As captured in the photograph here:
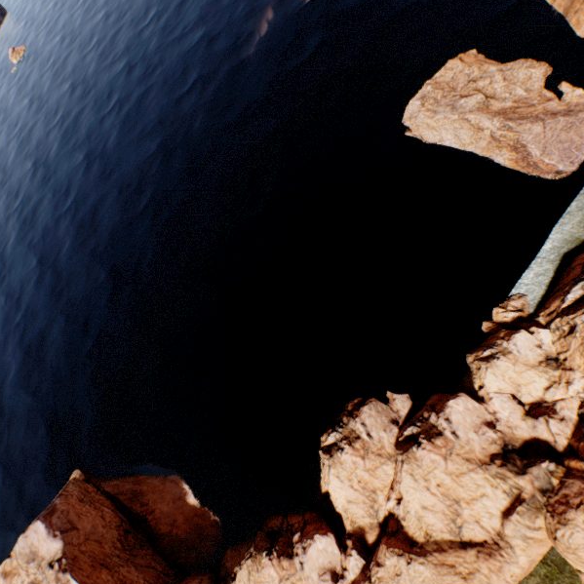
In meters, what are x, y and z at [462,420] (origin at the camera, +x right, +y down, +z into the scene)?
(9.66, 7.32, 17.86)

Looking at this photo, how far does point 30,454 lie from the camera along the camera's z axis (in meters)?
37.2

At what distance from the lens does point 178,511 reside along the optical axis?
26.5m

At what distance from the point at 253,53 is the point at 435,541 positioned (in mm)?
53130

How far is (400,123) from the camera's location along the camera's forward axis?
93.3 ft

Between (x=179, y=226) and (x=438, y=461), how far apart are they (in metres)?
34.4

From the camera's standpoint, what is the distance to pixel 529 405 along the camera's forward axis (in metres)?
17.4

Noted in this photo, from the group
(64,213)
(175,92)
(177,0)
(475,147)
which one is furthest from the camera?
(177,0)

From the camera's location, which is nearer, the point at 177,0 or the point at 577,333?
the point at 577,333

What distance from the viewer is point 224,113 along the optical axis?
40442 mm

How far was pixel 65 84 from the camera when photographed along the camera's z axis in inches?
2745

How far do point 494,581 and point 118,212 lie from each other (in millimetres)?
52029

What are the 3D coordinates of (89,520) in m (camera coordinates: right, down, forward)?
(-15.96, 17.92, 24.22)

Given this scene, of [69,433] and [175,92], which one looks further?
[175,92]

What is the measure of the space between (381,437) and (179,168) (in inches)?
1540

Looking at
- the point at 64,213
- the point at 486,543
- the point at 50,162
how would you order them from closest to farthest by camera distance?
the point at 486,543
the point at 64,213
the point at 50,162

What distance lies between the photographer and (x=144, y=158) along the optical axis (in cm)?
4570

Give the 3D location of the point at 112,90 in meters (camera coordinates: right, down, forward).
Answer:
(-33.60, -37.68, 57.83)

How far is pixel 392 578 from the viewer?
1642cm

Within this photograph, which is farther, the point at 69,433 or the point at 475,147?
the point at 69,433

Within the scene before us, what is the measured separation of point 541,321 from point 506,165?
12077mm

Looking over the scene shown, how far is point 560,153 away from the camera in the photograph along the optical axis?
69.9 ft

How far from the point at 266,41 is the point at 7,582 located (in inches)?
2379
